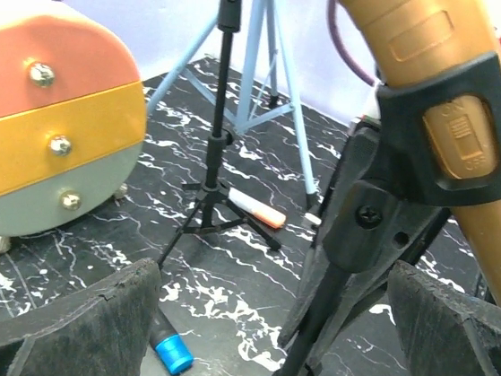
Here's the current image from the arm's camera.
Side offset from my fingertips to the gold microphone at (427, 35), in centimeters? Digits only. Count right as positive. 4.3
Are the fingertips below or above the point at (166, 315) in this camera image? above
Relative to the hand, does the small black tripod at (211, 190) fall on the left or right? left
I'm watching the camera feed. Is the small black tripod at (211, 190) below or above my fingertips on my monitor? above
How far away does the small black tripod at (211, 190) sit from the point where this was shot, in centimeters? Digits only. 45.6
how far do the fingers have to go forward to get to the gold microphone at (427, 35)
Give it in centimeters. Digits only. 2.5
